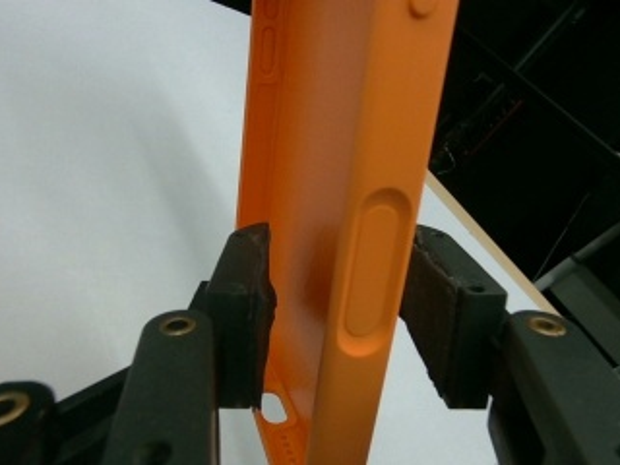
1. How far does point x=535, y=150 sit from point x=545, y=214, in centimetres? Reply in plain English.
Straight line: 26.5 cm.
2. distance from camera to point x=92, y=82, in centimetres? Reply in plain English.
Roughly 28.0 cm.
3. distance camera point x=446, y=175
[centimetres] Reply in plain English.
I'd estimate 209.6 cm.
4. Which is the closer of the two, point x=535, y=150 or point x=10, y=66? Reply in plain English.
Point x=10, y=66 is closer.
